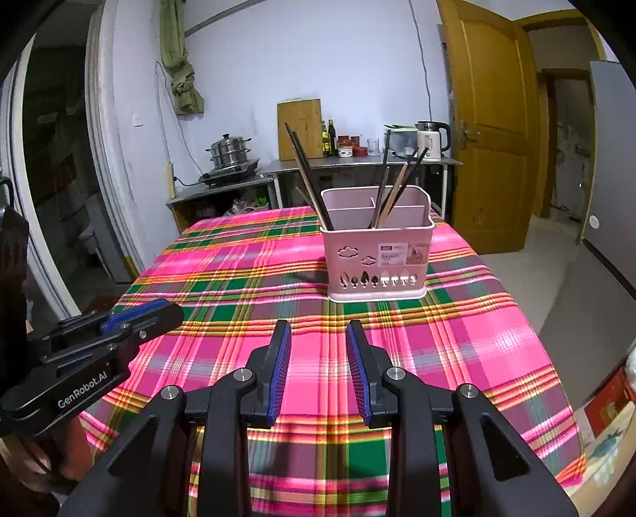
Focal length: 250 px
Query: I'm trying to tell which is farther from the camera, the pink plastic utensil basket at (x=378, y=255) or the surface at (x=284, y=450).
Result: The pink plastic utensil basket at (x=378, y=255)
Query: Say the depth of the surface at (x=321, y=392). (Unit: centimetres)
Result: 23.4 cm
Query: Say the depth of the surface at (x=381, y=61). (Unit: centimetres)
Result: 123.9 cm
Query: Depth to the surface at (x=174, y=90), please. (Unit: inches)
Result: 47.8 in
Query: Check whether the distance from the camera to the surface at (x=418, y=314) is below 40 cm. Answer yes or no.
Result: Yes
